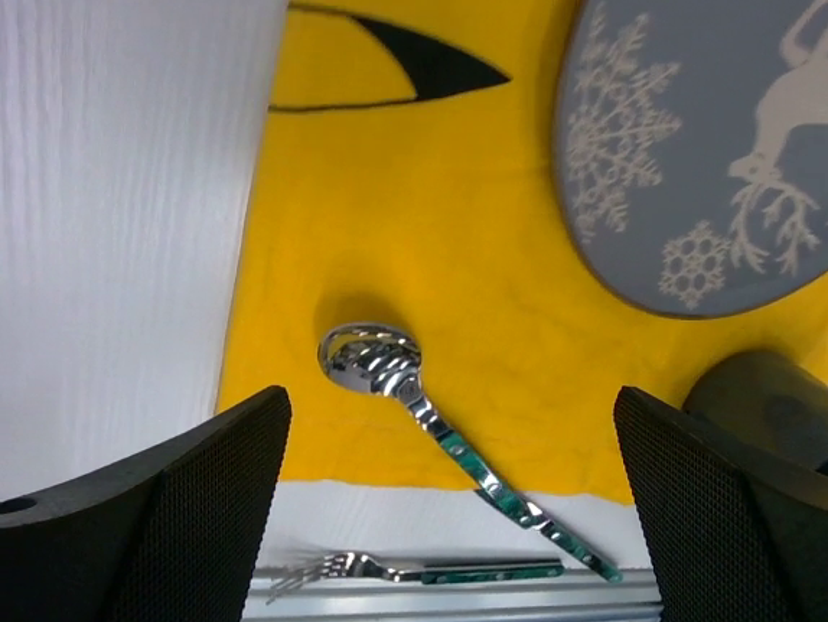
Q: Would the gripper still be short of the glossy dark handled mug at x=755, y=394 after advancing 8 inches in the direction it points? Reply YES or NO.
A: NO
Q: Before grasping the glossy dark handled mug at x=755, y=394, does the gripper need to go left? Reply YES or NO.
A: NO
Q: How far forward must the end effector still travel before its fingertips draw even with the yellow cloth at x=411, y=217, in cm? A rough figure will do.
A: 10 centimeters along the approach axis.
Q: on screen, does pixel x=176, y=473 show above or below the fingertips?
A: In the photo, pixel x=176, y=473 is below the fingertips.
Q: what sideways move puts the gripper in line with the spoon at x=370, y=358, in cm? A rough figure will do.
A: It comes to 4 centimeters to the left.
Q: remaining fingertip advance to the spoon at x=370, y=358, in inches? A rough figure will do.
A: 3 inches ahead.
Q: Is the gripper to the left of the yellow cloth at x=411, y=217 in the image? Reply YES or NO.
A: NO
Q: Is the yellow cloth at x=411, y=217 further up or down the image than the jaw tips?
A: The yellow cloth at x=411, y=217 is further up in the image.
